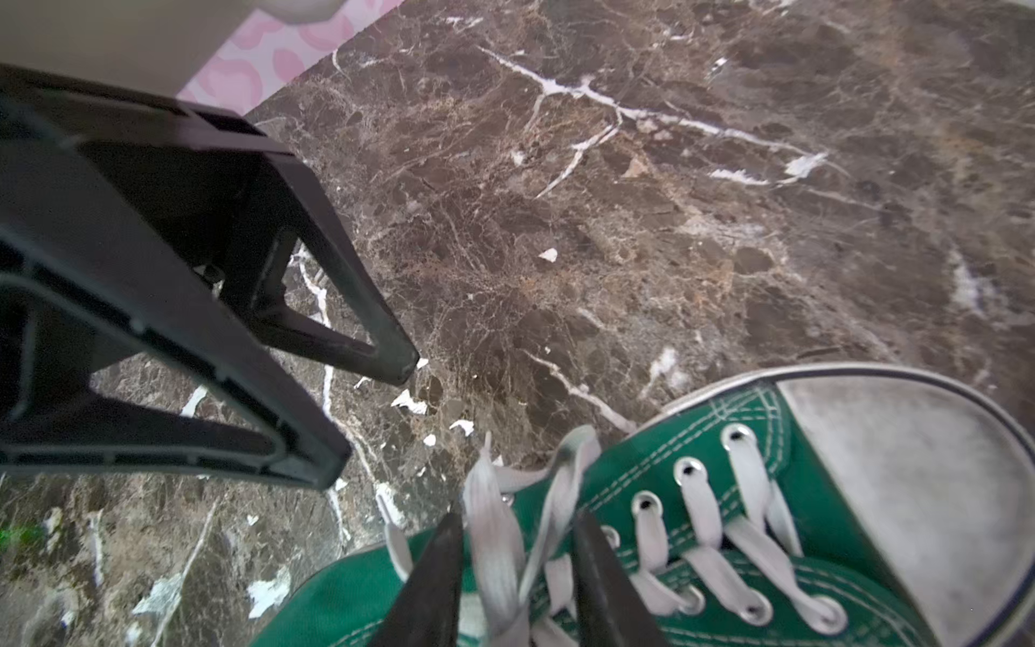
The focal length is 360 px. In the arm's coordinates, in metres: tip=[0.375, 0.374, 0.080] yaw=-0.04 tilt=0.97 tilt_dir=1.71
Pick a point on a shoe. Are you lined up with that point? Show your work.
Shoe: at (783, 459)
Spot straight below the gripper: (522, 531)
Gap right in the picture: about 0.077 m
Gap up in the picture: about 0.017 m
Picture right, in the arm's axes = (cos(yaw), sin(yaw)) = (cos(-0.04), sin(-0.04)) = (0.999, -0.040)
Picture up, in the arm's axes = (-sin(yaw), cos(yaw)) = (0.040, 0.999)
Move = gap right * picture right + gap up * picture up = 0.077 * (0.999, -0.040) + 0.017 * (0.040, 0.999) = (0.078, 0.014) m
Target = tip + move = (0.375, 0.374) + (0.078, 0.014) = (0.453, 0.388) m
Length of the move = sqrt(0.078^2 + 0.014^2) = 0.079 m
Lined up (within 0.02 m)? 0.079 >= 0.02, so no
